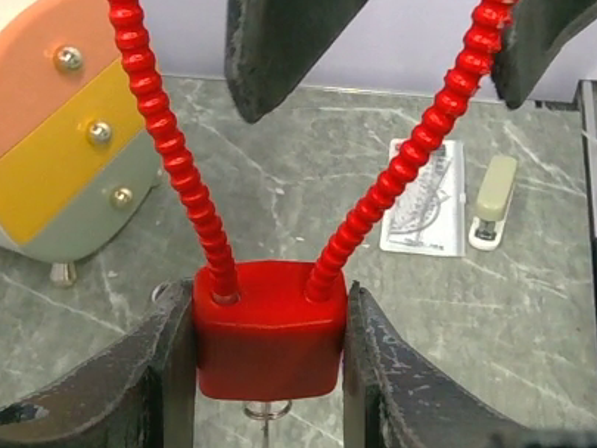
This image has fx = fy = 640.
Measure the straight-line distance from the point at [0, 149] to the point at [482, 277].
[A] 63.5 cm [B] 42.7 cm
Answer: [B] 42.7 cm
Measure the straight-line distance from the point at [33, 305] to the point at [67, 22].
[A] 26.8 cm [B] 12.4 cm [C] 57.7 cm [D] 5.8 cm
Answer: [A] 26.8 cm
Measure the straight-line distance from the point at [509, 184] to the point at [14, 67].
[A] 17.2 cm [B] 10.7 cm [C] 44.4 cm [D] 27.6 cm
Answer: [C] 44.4 cm
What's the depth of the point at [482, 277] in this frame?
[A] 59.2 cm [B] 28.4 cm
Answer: [A] 59.2 cm
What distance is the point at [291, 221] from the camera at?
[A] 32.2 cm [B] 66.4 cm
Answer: [B] 66.4 cm
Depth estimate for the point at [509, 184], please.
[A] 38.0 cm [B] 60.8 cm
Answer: [B] 60.8 cm
